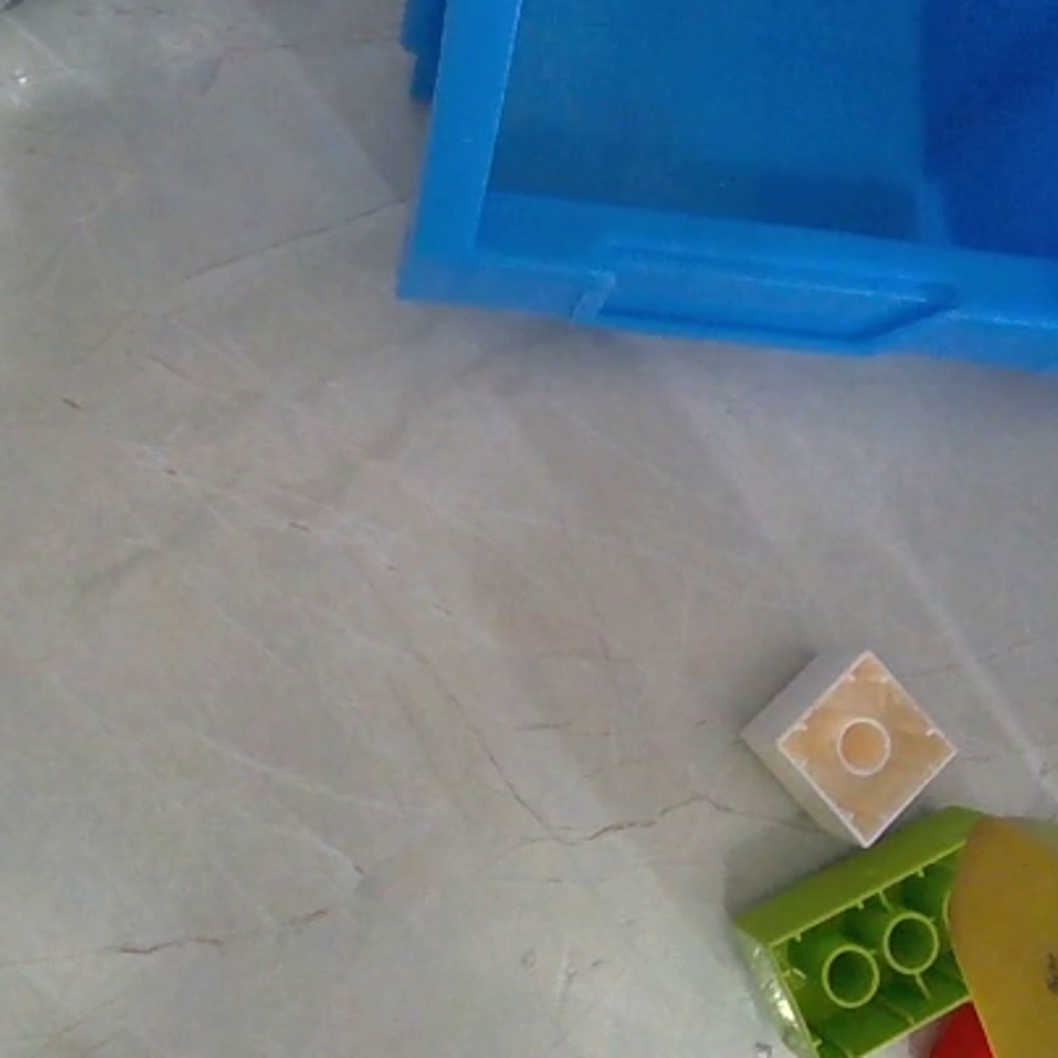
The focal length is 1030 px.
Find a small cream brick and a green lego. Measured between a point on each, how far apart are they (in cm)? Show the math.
Small cream brick: at (851, 746), depth ≈ 23.3 cm
Green lego: at (846, 951), depth ≈ 22.6 cm
Difference in the image plane ≈ 4.4 cm
Depth difference = 23.3 − 22.6 = 0.7 cm
Straight-line distance = √(difference in the image plane² + depth difference²) = √(4.4² + 0.7²) = 4.5 cm
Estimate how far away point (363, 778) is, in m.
0.24
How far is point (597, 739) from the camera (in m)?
0.24
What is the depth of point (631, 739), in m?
0.25
